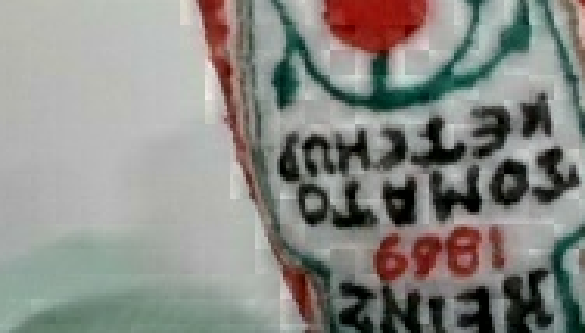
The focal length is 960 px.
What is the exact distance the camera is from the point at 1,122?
410 mm

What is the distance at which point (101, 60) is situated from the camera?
415 mm

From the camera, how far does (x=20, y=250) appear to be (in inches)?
16.04

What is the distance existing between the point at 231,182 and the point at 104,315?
7.8 centimetres

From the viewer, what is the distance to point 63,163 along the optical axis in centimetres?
41.1

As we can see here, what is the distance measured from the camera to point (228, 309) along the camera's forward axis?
411 millimetres

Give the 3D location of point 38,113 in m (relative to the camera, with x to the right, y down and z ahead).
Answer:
(-0.108, -0.022, 0.412)

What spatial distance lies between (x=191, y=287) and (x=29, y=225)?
73 millimetres

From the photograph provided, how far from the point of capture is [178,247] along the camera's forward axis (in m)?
0.412

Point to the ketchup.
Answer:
[440, 185]

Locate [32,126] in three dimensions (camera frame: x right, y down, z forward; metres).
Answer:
(-0.110, -0.017, 0.411)

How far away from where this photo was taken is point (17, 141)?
1.346 ft

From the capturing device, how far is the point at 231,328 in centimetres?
41.0
